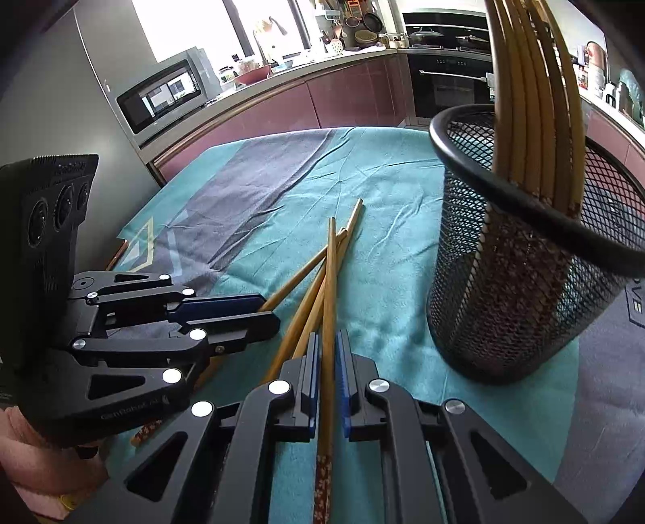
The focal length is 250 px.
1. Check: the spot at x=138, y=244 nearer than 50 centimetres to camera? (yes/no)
yes
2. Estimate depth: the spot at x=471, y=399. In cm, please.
8.4 centimetres
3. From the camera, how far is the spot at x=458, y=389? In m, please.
0.088 metres
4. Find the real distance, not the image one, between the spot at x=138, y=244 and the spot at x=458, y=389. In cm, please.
34.3 centimetres
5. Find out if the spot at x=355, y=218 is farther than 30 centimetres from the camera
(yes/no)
no
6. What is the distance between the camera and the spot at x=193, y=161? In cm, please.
36.5 centimetres
